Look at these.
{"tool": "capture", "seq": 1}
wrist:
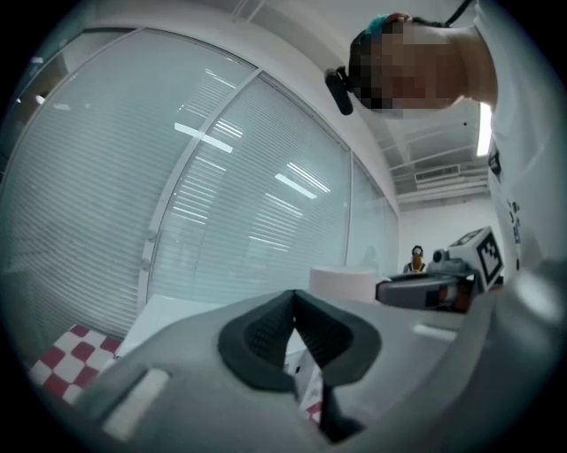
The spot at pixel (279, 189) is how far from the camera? 67.6 centimeters
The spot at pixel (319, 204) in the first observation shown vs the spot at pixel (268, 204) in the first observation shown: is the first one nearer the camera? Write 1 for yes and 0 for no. 0
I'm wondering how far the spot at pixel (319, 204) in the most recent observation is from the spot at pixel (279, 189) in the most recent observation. 33.5 centimeters
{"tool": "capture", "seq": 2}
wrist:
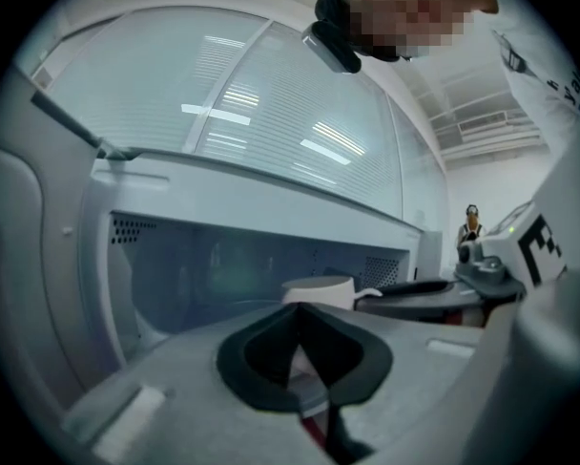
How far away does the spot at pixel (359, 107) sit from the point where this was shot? 69.3 centimeters
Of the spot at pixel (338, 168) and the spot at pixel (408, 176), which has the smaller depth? The spot at pixel (338, 168)
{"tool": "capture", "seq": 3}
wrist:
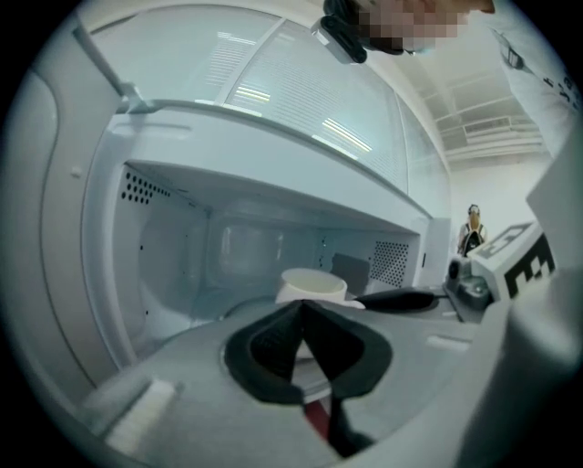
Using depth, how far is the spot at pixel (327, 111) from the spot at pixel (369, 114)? 39.6 centimeters
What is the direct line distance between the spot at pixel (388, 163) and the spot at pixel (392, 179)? 10.6 centimeters
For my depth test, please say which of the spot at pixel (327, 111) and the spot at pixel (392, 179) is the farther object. The spot at pixel (392, 179)
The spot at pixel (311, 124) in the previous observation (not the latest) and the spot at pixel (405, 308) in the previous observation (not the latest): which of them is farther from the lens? The spot at pixel (311, 124) in the previous observation (not the latest)
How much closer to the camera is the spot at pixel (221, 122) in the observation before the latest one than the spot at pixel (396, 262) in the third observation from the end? 204.7 centimeters
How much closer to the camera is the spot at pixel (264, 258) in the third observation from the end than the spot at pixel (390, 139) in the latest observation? 13.1 centimeters
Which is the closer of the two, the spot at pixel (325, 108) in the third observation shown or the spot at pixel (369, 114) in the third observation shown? The spot at pixel (325, 108) in the third observation shown
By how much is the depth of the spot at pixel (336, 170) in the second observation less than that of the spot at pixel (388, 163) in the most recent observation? 13.6 centimeters
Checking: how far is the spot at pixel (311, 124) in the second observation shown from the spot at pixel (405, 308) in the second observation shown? 64.0 centimeters
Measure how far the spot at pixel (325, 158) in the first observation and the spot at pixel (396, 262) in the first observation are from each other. 286.4 centimeters
